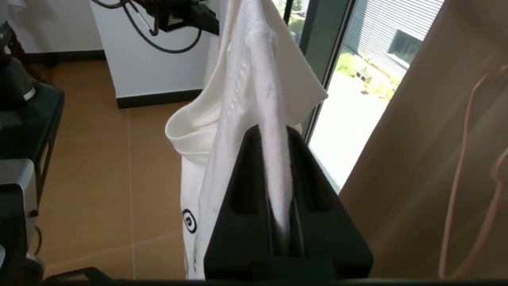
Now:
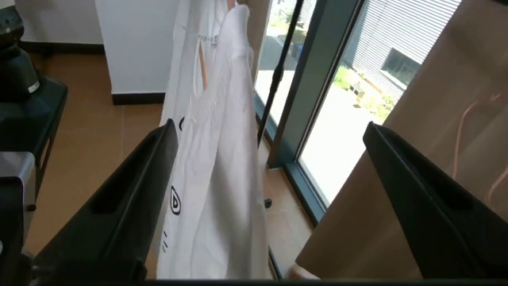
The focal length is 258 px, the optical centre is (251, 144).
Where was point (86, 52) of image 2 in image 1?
[88, 59]
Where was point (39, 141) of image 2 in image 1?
[37, 147]
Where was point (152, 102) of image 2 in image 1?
[158, 102]
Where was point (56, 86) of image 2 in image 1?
[52, 92]
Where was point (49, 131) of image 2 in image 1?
[47, 137]
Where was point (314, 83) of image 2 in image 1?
[316, 72]
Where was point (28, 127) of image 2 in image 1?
[26, 134]
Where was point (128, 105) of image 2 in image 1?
[132, 108]
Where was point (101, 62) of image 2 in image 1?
[104, 67]
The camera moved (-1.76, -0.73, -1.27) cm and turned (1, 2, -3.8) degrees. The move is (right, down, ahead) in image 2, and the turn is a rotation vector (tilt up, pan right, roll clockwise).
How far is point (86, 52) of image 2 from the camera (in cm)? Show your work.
Match in image 1: (88, 59)
Lens distortion: small
Corrected for the turn = (88, 59) rotated by (-1, -2, 3.8) degrees = (82, 51)
Shift in x = 82 - 86 = -4 px, too small to triangulate
Estimated depth: about 190.0 cm
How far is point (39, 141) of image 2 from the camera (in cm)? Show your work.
Match in image 1: (37, 147)
Lens distortion: small
Corrected for the turn = (37, 147) rotated by (-1, -2, 3.8) degrees = (22, 137)
Shift in x = 22 - 39 = -17 px
Pixels from centre = 22 - 251 = -229 px
Depth = (focal length * move right - pixels from centre * move ahead) / shift = (258 * (-1.76) - (-229) * (-1.27)) / (-17) = (-454.08 - 290.83) / (-17) = -744.91 / (-17) = 43.8 cm
